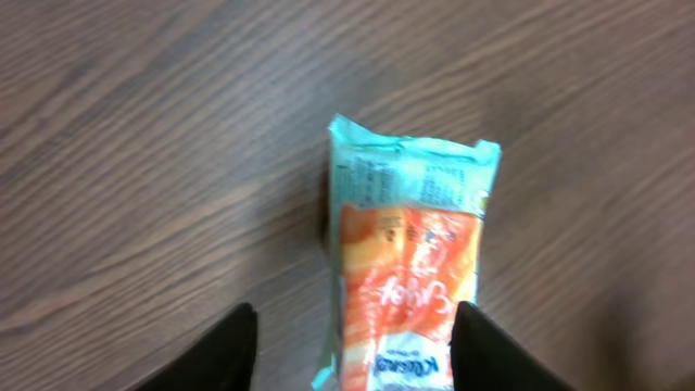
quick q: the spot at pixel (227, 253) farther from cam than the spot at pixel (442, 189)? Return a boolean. True
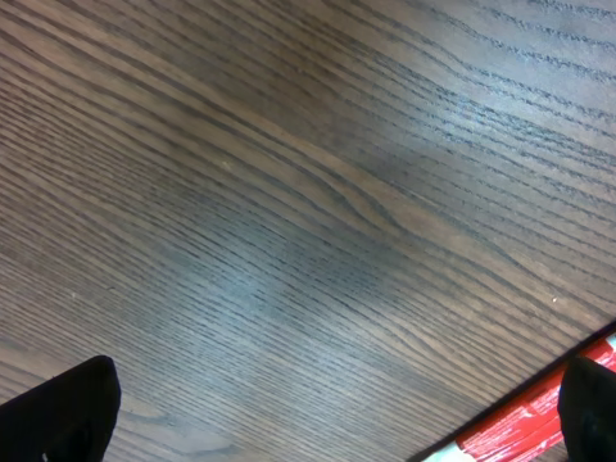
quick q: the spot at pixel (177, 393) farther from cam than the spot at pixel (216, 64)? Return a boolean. True
